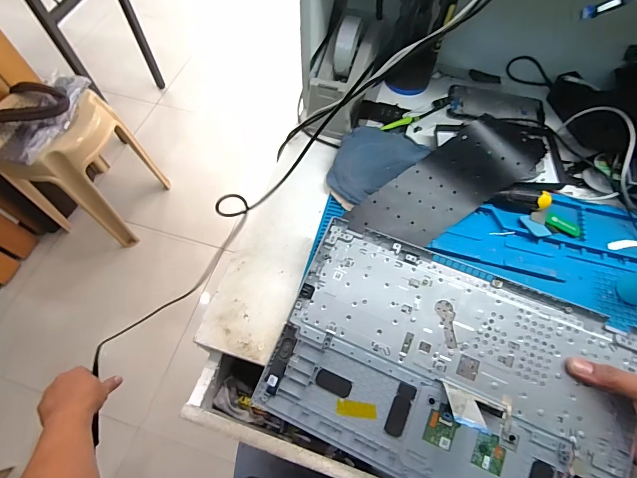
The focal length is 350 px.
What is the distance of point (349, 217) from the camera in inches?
19.16

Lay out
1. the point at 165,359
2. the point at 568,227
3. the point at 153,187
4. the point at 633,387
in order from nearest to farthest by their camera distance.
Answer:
1. the point at 633,387
2. the point at 568,227
3. the point at 165,359
4. the point at 153,187

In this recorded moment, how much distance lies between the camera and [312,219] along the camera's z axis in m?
0.493

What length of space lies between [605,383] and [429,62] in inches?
20.21

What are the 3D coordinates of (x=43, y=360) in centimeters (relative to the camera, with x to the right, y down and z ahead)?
(-90.8, 40.1, 115.8)

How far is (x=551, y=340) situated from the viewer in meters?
0.375

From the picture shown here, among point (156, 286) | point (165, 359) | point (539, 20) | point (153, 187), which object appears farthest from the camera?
point (153, 187)

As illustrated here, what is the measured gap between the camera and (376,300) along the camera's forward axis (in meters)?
0.409

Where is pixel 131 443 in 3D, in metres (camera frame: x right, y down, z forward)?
(-0.542, 0.593, 1.016)

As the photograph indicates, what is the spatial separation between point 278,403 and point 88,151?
978 millimetres

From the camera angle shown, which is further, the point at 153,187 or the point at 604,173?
the point at 153,187

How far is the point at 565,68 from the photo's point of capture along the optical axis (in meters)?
0.588

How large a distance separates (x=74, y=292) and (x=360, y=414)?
1.272m

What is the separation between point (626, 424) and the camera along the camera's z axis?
1.128 feet

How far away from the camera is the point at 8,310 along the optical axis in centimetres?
119.1

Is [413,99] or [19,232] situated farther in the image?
[19,232]

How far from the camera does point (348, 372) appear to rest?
39.2 cm

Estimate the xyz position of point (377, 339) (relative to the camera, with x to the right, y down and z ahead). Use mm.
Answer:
(66, 113, 396)

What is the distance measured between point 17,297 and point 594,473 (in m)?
1.579

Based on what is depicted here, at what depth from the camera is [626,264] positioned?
458 mm

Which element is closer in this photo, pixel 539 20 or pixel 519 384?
pixel 519 384

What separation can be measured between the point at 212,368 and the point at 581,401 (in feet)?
1.326

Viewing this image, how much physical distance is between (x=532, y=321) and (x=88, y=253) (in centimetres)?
141.6
